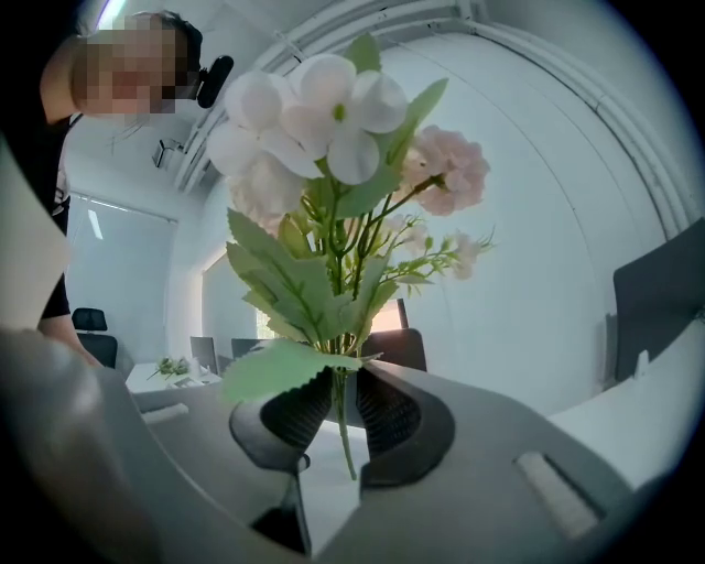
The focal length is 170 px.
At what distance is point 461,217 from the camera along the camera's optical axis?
34.6 cm

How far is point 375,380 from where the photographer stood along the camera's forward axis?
8.2 centimetres

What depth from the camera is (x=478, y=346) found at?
30.1 centimetres

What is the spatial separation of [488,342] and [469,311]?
8.3cm

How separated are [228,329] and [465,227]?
4.772ft

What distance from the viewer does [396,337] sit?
30.7 centimetres

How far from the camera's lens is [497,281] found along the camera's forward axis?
299 mm

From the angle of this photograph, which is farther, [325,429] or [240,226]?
[325,429]

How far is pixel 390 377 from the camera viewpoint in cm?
7.7

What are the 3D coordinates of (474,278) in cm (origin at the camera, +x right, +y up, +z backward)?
(27.4, 0.3, -32.3)

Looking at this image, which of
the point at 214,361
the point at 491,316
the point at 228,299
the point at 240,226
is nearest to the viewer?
the point at 240,226

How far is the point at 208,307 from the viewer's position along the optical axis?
50.67 inches

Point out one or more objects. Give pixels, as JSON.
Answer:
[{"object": "flowers", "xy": [332, 122]}]

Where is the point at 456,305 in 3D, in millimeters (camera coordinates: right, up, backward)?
(234, -59, -333)

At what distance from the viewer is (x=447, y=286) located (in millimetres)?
347

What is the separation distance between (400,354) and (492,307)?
0.752 ft

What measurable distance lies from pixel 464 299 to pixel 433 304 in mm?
71

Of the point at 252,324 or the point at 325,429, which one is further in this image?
the point at 252,324
